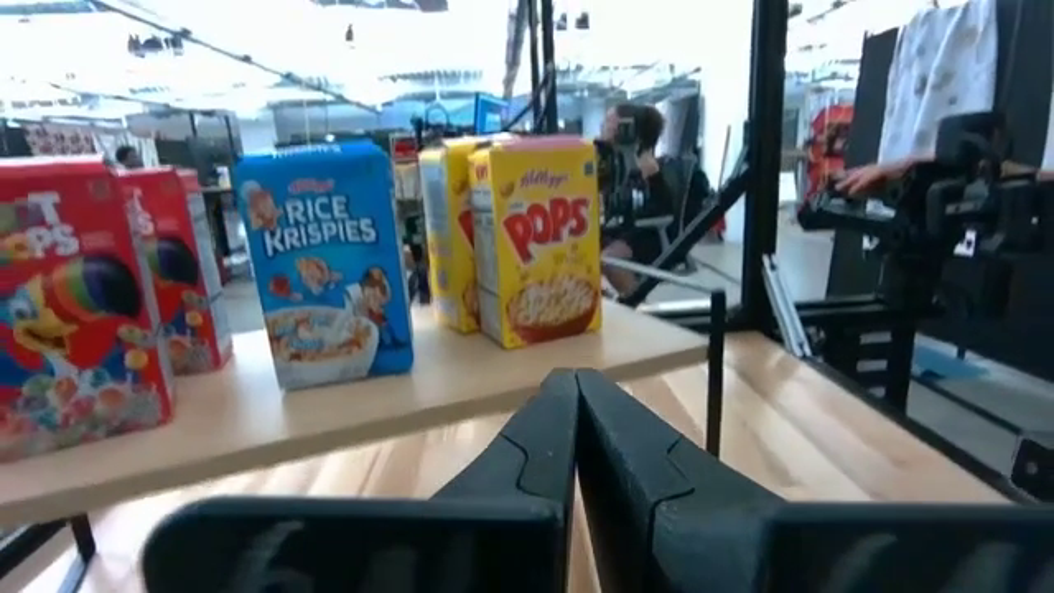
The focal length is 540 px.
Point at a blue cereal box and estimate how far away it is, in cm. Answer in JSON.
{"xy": [317, 206], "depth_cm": 27.1}
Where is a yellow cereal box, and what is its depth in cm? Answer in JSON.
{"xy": [536, 200], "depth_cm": 31.7}
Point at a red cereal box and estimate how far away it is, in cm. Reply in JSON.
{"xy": [86, 369], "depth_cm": 23.2}
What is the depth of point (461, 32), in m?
4.48
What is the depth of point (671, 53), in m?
3.99
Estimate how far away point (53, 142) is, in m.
3.52
